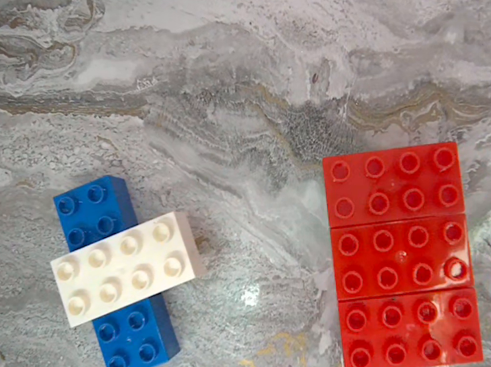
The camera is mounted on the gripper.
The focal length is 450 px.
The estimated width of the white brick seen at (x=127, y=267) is 3.1 cm.
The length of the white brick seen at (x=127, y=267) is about 6.6 cm.
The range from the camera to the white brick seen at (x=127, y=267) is 21.4 cm.
